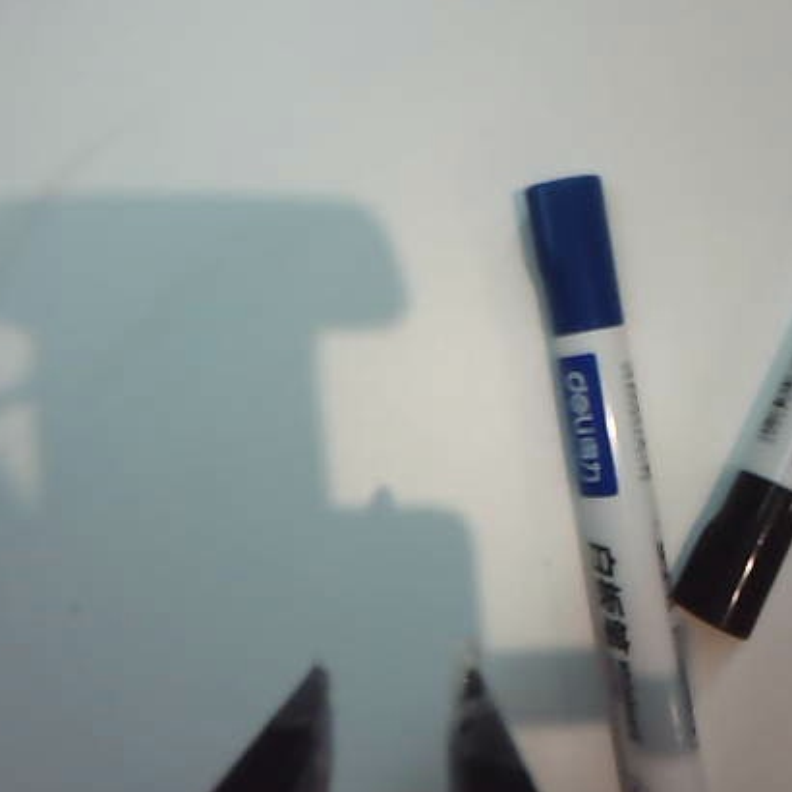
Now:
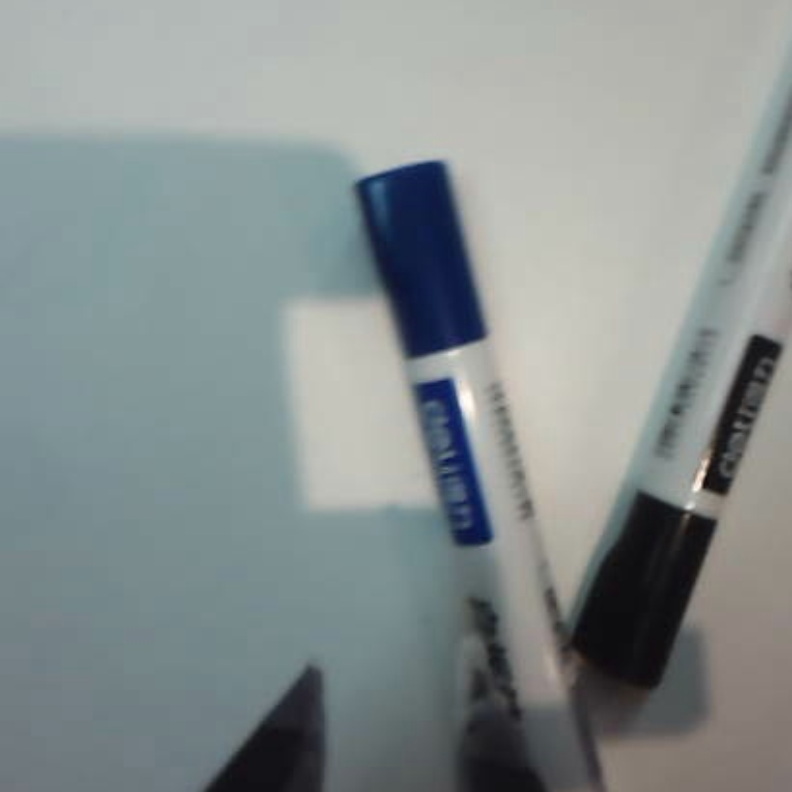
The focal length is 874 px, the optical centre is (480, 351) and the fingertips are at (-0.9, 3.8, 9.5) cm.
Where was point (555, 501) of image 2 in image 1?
[668, 471]
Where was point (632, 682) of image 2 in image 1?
[726, 632]
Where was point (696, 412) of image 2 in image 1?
out of view
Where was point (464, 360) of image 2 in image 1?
[603, 340]
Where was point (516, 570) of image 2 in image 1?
[633, 523]
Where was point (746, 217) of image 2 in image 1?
out of view
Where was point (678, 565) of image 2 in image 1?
[773, 534]
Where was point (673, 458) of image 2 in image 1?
[774, 443]
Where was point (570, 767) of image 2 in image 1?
[668, 699]
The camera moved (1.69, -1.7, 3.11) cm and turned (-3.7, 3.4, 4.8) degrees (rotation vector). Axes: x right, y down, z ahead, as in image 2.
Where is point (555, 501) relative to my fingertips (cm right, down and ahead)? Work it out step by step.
Same point in image 1: (668, 471)
Lens distortion: small
Without the rotation = (668, 471) rotated by (3.7, -3.4, -4.8) degrees = (620, 399)
Parallax in y = 399 - 501 = -102 px
Pixels from centre = 399 - 351 = 48 px
Depth = (focal length * move down - pixels from centre * move ahead) / parallax = (874 * (-1.7) - 48 * 3.11) / (-102) = (-1485.8 - 149.28) / (-102) = -1635.08 / (-102) = 16.0 cm
Right of the camera = (x - centre x) * depth / focal length = (555 - 480) * 16.0 / 874 = 1.4 cm
Down from the camera = (y - centre y) * depth / focal length = (501 - 351) * 16.0 / 874 = 2.7 cm
From the fingertips = (right, down, depth) - fingertips = (1.4, 2.7, 16.0) - (-0.9, 3.8, 9.5) = (2.3, -1.1, 6.5) cm
Between the fingers? no
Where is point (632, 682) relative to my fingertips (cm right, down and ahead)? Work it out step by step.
Same point in image 1: (726, 632)
Lens distortion: small
Without the rotation = (726, 632) rotated by (3.7, -3.4, -4.8) degrees = (687, 549)
Parallax in y = 549 - 682 = -133 px
Pixels from centre = 549 - 351 = 198 px
Depth = (focal length * move down - pixels from centre * move ahead) / parallax = (874 * (-1.7) - 198 * 3.11) / (-133) = (-1485.8 - 615.78) / (-133) = -2101.58 / (-133) = 15.8 cm
Right of the camera = (x - centre x) * depth / focal length = (632 - 480) * 15.8 / 874 = 2.7 cm
Down from the camera = (y - centre y) * depth / focal length = (682 - 351) * 15.8 / 874 = 6.0 cm
From the fingertips = (right, down, depth) - fingertips = (2.7, 6.0, 15.8) - (-0.9, 3.8, 9.5) = (3.6, 2.2, 6.3) cm
Between the fingers? no
